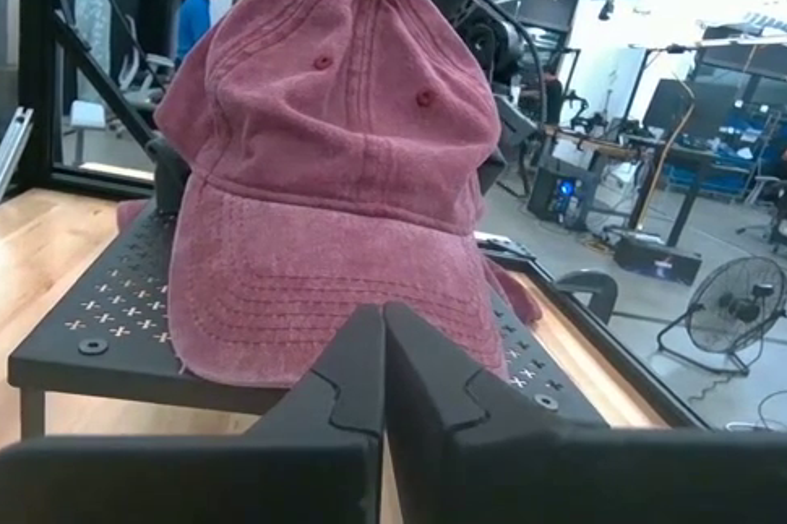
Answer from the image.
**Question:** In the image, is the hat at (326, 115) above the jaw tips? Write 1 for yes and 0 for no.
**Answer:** 1

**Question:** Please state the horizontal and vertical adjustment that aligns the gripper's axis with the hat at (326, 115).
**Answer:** left 0.5 inches, up 1.0 inches

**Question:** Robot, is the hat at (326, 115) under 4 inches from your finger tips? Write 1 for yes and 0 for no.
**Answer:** 0

